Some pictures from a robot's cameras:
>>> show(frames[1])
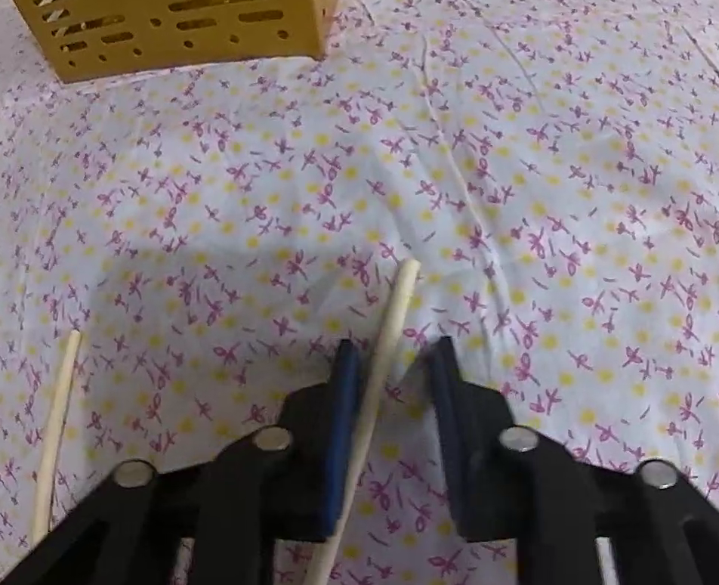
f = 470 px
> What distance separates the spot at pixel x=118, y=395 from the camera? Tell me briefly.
Somewhere near 13.1 centimeters.
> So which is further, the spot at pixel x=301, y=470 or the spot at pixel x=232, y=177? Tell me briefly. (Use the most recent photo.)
The spot at pixel x=232, y=177, it's more distant.
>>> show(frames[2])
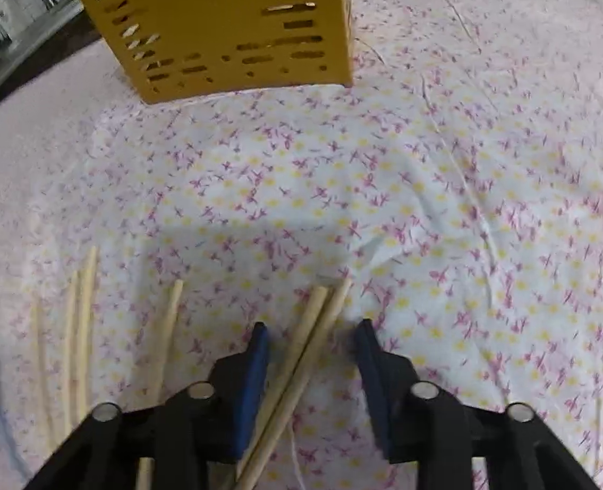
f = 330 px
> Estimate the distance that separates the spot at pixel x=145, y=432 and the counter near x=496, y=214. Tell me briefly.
It comes to 15.4 centimeters.
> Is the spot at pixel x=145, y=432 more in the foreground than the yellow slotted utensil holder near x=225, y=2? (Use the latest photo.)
Yes.
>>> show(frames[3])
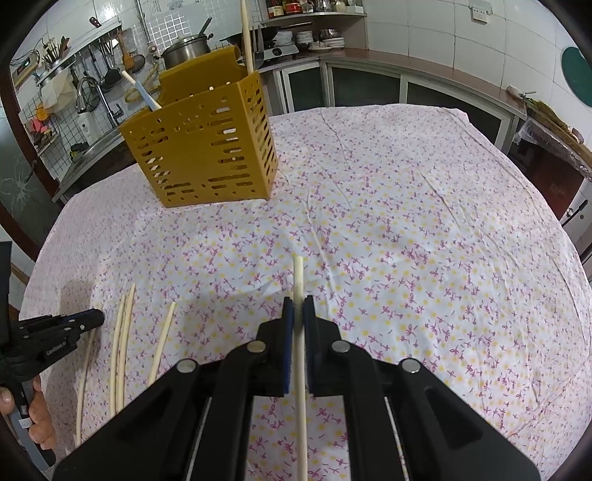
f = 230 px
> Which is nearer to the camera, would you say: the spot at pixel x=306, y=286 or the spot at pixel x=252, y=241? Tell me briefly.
The spot at pixel x=306, y=286, I think.
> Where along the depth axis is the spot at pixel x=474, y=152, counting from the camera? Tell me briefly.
25.3 centimeters.
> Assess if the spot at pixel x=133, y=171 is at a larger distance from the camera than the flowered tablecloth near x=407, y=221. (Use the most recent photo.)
Yes.
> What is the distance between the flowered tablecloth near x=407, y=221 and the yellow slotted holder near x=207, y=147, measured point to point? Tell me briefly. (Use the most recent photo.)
Estimated: 20.4 centimeters.
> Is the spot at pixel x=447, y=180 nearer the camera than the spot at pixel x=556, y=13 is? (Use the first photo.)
Yes.
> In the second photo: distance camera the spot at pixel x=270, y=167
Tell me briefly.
That's 16.0 centimeters.
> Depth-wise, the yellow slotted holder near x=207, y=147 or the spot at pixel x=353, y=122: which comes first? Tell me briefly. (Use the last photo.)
The yellow slotted holder near x=207, y=147, I think.
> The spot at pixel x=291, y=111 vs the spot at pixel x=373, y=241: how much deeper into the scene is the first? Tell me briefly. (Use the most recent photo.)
The gap is 93.8 centimeters.
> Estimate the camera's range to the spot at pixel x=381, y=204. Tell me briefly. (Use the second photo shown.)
14.2 centimeters, roughly.
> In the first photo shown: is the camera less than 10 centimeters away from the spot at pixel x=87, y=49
No.
